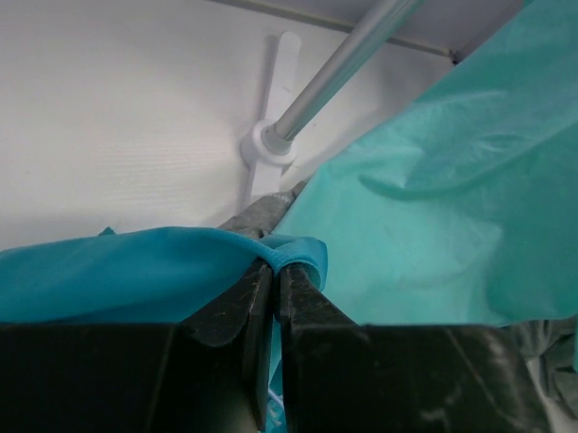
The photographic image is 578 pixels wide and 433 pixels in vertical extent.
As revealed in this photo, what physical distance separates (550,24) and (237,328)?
50.6 centimetres

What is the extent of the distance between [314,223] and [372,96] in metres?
0.285

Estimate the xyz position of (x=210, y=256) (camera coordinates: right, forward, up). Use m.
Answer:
(-0.034, 0.161, -0.017)

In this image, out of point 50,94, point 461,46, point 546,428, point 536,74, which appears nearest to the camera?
point 546,428

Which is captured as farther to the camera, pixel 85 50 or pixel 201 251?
pixel 85 50

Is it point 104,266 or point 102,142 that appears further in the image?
point 102,142

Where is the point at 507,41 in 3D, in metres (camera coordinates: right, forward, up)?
(0.260, 0.434, 0.207)

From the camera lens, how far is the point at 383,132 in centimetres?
45.3

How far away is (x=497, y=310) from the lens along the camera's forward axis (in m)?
0.430

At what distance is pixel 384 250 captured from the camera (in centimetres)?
40.8

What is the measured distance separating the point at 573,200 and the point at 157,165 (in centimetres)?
42.3

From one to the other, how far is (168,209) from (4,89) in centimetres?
16.4

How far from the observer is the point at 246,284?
107 mm

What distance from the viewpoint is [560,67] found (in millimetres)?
395

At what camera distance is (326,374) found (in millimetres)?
31

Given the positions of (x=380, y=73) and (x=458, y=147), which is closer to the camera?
(x=458, y=147)

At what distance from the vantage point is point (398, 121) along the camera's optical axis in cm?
46.1

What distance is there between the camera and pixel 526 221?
41.2cm

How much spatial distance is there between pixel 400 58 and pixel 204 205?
19.20 inches

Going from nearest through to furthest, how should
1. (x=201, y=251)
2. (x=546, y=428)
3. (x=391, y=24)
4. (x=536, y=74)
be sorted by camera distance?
(x=546, y=428) < (x=201, y=251) < (x=391, y=24) < (x=536, y=74)

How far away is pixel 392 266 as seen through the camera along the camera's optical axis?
0.403 metres

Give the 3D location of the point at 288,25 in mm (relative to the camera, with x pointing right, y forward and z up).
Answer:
(-1, 532, 274)

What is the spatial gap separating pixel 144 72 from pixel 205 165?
0.118m
